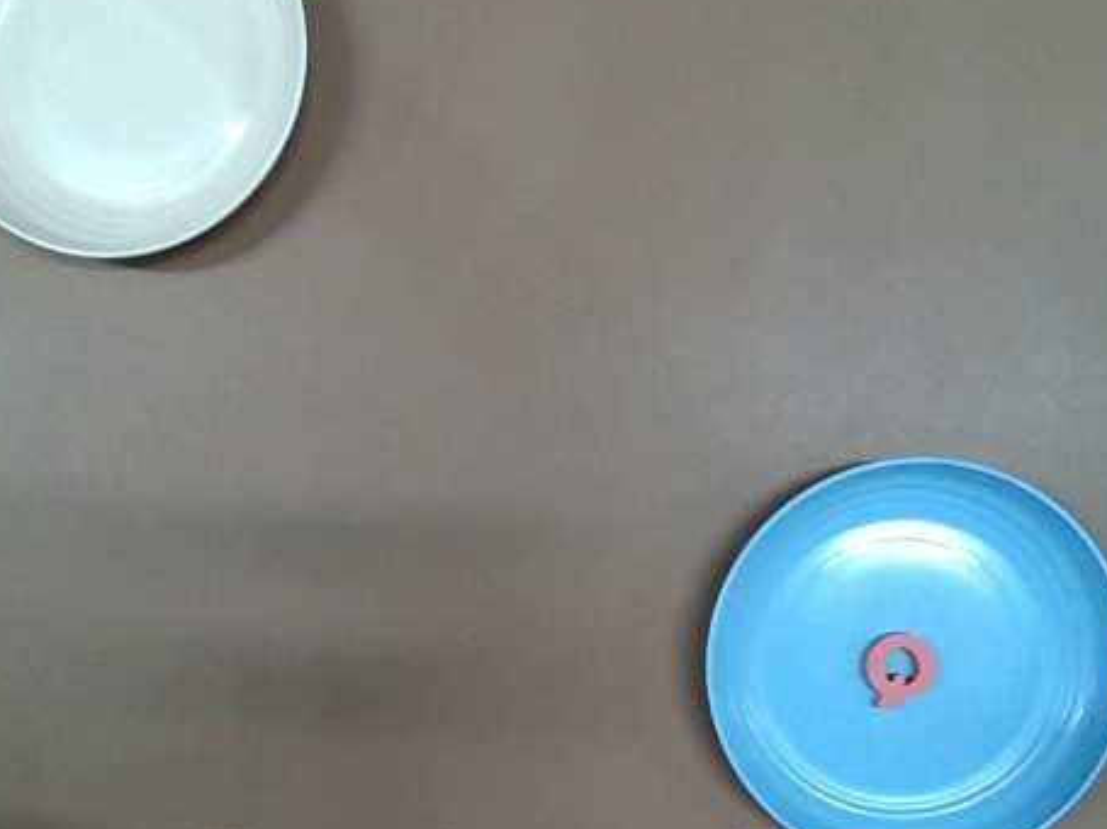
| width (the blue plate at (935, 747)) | 19.8 cm |
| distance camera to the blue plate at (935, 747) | 45.9 cm |
